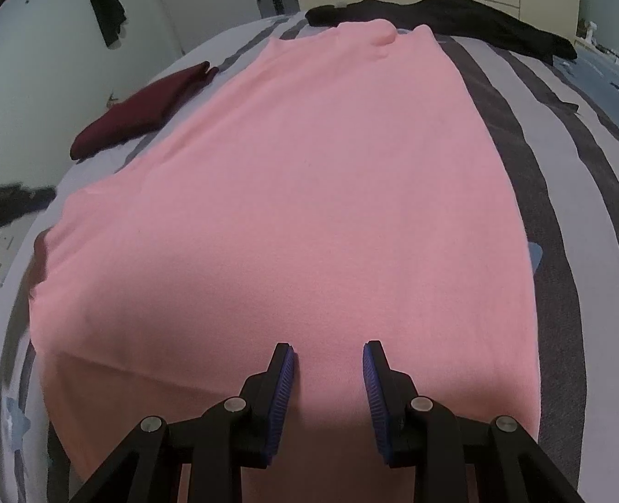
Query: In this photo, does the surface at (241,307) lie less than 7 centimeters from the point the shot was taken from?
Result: No.
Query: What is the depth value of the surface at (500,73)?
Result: 0.251 meters.
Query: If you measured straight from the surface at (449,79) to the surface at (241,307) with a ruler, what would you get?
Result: 0.306 meters.
